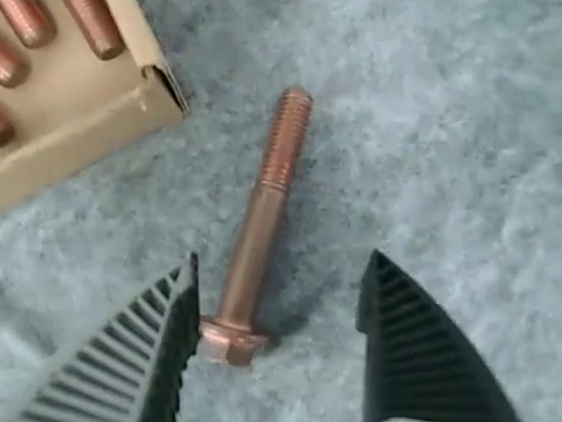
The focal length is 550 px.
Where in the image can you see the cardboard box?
(1, 163)

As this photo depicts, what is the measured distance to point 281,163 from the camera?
0.504 ft

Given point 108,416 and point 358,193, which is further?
point 358,193

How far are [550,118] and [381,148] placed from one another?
4.8 cm

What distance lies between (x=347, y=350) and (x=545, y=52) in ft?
0.338

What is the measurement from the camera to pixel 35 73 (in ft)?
0.569

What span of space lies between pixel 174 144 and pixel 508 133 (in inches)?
3.81

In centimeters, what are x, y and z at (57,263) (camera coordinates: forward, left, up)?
(16.3, 6.7, -1.6)

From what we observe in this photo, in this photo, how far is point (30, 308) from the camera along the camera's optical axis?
162mm

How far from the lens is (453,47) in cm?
16.6

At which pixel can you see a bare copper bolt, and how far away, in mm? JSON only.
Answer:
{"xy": [262, 224], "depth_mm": 151}

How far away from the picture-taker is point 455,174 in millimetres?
160

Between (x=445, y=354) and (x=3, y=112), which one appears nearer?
(x=445, y=354)

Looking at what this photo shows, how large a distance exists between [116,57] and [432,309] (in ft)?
0.402

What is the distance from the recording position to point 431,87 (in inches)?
6.47

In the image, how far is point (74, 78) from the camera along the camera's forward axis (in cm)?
17.2

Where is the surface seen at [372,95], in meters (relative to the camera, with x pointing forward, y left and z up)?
(0.165, -0.027, 0.034)

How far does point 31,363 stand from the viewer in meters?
0.159
